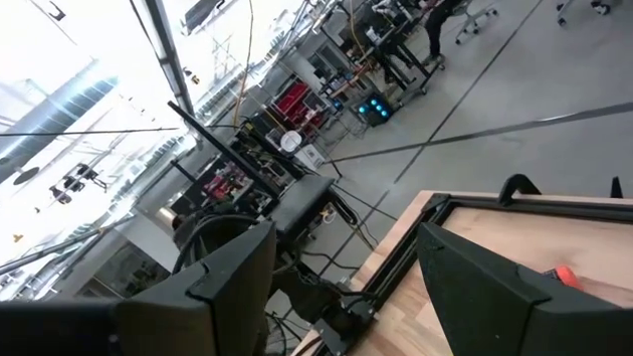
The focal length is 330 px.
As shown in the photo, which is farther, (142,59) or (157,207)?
(157,207)

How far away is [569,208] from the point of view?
0.52 metres

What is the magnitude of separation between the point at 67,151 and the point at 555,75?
490.2cm

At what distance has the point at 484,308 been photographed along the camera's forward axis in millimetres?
70

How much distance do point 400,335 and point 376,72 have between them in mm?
4953

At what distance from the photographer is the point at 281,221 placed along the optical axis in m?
1.25

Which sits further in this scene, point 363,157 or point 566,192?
point 363,157

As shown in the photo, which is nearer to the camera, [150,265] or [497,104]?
[497,104]

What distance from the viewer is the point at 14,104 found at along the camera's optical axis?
2.86 m

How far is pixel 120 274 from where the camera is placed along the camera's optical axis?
4.37m

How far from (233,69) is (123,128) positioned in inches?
63.74

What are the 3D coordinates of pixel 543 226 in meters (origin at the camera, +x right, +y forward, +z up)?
(0.379, 0.543, -0.082)

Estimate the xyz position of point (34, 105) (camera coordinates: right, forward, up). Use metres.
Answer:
(-2.600, 2.998, 0.672)

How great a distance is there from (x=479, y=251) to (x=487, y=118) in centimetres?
318.4

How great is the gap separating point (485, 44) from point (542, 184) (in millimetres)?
3072

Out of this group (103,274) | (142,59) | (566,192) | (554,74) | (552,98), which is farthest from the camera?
(103,274)

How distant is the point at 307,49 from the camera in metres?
4.82

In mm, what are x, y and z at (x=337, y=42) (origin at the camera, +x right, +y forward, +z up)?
(300, 4794, 1978)

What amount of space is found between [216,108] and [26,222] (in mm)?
2545

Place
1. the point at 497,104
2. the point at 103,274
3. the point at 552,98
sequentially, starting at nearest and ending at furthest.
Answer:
1. the point at 552,98
2. the point at 497,104
3. the point at 103,274

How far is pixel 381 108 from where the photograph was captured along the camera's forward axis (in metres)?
4.99

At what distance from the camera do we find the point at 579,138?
1.88 metres

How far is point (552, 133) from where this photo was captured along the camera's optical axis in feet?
6.86
